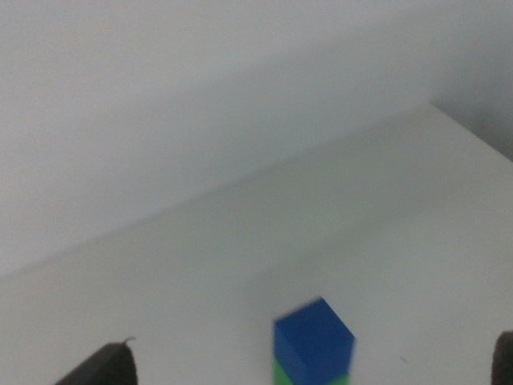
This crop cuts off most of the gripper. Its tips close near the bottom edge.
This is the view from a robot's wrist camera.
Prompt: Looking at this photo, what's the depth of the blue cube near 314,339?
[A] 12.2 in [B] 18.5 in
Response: [B]

